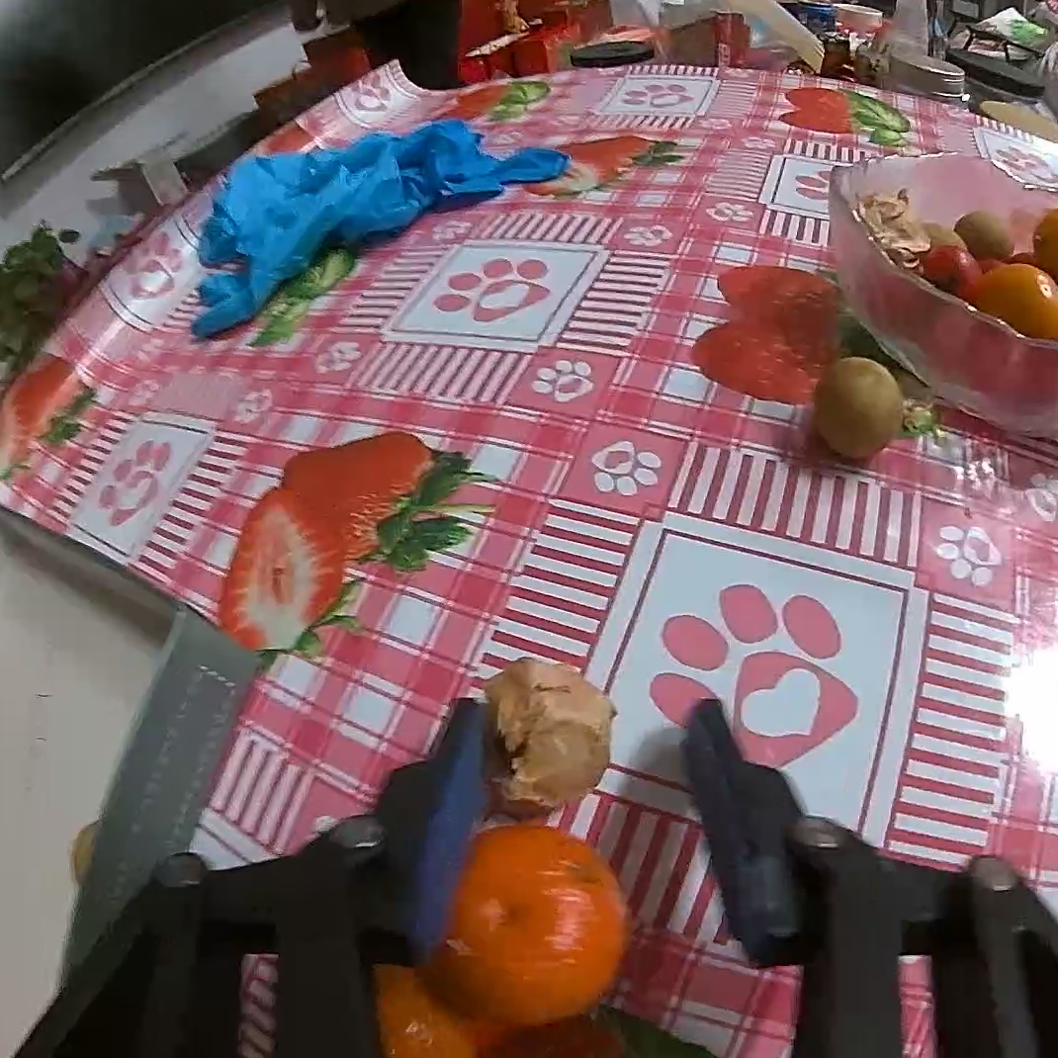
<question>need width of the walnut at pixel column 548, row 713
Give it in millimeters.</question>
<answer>Around 22 mm across.</answer>
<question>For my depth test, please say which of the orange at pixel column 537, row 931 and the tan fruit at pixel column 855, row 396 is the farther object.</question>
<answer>The tan fruit is more distant.</answer>
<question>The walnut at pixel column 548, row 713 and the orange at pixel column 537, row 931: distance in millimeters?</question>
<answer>Straight line: 40 mm.</answer>
